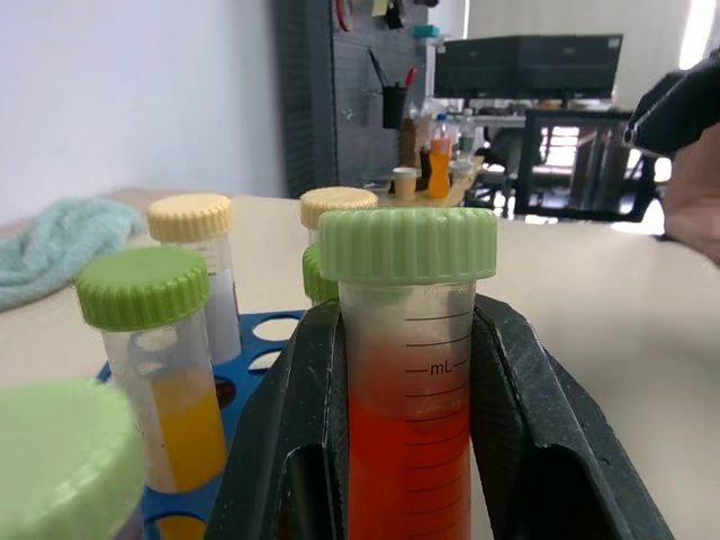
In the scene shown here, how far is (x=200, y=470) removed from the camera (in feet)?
0.486

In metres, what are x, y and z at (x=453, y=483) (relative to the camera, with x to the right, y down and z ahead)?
(0.018, 0.040, 0.085)

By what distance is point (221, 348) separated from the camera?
0.671 ft

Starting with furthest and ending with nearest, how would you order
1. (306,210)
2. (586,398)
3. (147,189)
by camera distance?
(147,189), (306,210), (586,398)

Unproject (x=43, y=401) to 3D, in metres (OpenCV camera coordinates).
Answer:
(-0.054, 0.022, 0.076)

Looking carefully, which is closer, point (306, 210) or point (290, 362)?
point (290, 362)

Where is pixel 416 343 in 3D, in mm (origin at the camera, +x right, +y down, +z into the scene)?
(10, 12, 77)

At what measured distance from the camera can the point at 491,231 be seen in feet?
0.256

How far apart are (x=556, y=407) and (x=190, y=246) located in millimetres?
157

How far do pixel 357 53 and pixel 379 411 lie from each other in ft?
3.776

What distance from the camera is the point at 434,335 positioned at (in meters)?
0.077

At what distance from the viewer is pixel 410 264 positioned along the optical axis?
0.073 metres

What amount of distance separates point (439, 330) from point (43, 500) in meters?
0.062

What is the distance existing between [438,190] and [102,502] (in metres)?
1.276

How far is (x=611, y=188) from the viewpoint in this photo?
4.376 feet

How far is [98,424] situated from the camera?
0.236 feet

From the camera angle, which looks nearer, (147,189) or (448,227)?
(448,227)

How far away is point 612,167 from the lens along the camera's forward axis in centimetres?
131.3

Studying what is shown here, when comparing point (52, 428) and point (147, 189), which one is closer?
point (52, 428)

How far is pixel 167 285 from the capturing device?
0.122 metres

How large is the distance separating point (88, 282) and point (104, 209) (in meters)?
0.382

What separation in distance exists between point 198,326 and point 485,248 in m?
0.092

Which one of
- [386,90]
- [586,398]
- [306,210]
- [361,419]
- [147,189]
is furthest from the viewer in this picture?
[386,90]
